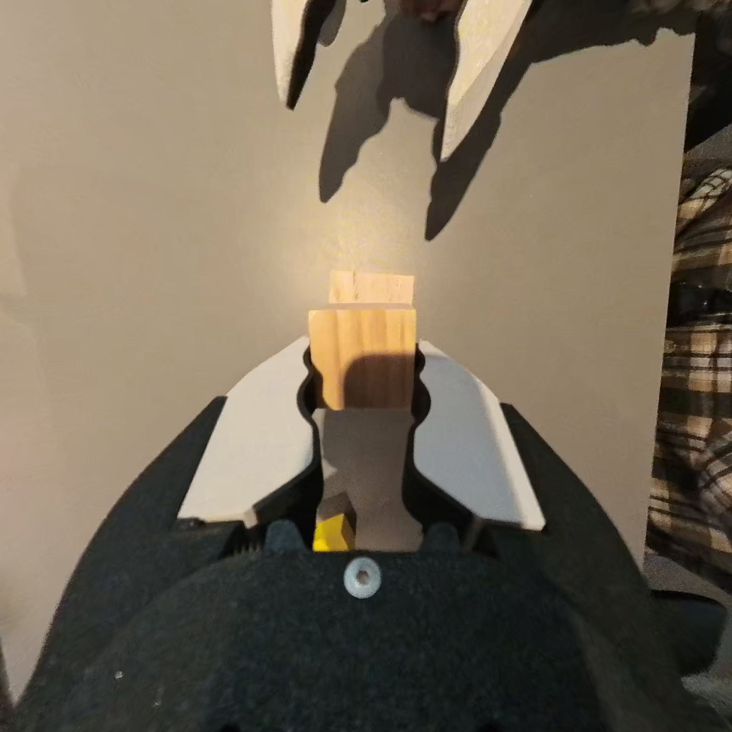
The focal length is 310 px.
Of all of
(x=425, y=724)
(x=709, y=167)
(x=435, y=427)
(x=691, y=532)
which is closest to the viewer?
(x=425, y=724)

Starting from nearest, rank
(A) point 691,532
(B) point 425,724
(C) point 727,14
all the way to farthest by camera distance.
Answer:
(B) point 425,724 → (C) point 727,14 → (A) point 691,532

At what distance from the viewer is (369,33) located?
0.210m

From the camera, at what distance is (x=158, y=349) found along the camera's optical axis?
0.801ft

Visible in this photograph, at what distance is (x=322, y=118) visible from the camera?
0.715 feet

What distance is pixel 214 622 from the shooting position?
0.044 metres

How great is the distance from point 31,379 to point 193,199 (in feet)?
0.651

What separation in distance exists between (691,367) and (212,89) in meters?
0.431

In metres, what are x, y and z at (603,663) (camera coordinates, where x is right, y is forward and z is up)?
(0.032, 0.042, -0.040)

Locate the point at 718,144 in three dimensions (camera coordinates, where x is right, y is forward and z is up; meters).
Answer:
(1.021, 0.890, 0.642)

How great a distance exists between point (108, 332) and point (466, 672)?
0.999 feet

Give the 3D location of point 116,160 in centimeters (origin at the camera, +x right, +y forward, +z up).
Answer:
(-18.2, 22.5, 15.1)

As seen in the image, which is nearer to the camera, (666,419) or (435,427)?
(435,427)

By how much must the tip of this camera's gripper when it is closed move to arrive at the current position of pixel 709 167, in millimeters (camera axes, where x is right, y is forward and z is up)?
(358, 176, 197)

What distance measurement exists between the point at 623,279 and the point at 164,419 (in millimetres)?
372

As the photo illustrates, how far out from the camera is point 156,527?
0.194ft

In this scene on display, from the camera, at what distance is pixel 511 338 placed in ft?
0.775

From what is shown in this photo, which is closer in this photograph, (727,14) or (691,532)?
(727,14)

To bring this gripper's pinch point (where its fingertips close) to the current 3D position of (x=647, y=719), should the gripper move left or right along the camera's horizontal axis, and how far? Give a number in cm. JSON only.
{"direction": "right", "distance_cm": 3.5}

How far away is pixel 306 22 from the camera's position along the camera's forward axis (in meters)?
0.128

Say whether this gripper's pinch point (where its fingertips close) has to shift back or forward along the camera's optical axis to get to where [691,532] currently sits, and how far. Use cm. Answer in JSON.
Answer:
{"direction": "forward", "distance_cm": 13.1}

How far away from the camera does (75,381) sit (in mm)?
249

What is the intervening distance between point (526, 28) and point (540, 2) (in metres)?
0.016

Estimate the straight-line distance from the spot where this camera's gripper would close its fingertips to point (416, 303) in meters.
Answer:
0.106

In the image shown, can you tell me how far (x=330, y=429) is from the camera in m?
0.250

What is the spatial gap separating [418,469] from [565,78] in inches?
11.39

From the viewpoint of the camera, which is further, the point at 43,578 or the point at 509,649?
the point at 43,578
